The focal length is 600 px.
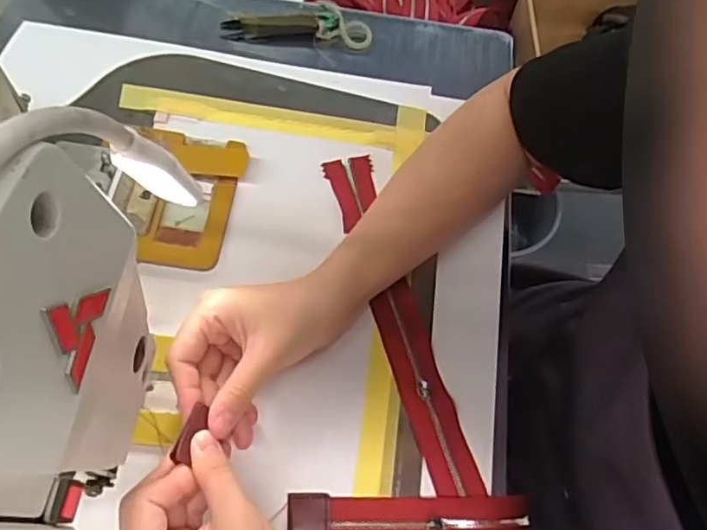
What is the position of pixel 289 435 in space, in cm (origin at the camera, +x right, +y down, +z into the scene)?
(-4.1, 10.9, 38.8)

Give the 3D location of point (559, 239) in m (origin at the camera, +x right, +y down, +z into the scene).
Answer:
(0.392, -0.050, 1.143)

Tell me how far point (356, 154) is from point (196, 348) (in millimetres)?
215

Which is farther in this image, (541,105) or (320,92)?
(320,92)

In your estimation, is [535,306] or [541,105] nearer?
[541,105]

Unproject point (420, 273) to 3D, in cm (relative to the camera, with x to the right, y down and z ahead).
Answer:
(4.8, 0.6, 43.4)

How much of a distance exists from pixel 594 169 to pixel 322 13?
28.1 cm

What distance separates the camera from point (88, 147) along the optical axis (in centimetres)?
45.7

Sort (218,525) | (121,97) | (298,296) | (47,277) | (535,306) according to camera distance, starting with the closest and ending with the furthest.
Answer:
(47,277), (218,525), (298,296), (121,97), (535,306)

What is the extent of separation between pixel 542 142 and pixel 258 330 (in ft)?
0.79

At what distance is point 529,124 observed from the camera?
42.8cm

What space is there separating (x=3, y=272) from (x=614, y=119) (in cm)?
38.4

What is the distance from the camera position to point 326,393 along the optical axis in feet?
1.31

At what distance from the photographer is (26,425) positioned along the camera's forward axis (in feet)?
0.61

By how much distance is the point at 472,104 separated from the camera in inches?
17.35

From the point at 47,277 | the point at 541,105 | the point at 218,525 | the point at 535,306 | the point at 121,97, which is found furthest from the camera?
the point at 535,306

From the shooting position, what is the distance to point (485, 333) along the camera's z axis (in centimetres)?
43.8

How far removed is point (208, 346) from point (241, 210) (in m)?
0.13

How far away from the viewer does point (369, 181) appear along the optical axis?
485mm

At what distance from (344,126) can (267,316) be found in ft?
0.68

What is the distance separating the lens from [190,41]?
1.732 feet

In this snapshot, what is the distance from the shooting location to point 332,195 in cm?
47.0
